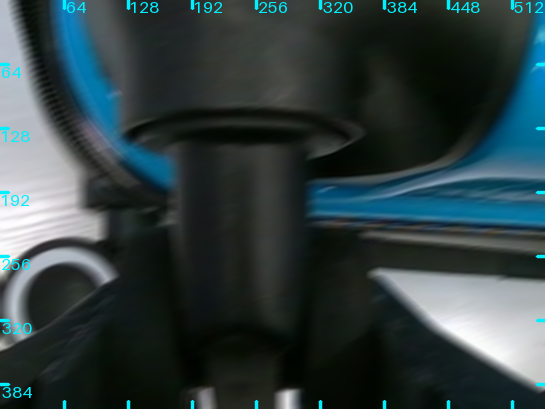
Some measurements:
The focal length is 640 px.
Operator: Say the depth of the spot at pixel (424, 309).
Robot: 343 millimeters
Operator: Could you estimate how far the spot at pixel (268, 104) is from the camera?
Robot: 91 millimeters
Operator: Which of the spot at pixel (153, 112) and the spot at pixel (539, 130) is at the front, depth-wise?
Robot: The spot at pixel (153, 112)
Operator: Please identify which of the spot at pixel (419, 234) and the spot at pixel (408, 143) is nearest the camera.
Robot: The spot at pixel (408, 143)
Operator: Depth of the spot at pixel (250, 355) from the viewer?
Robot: 106 millimeters
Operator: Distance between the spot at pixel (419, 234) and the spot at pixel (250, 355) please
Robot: 112 millimeters
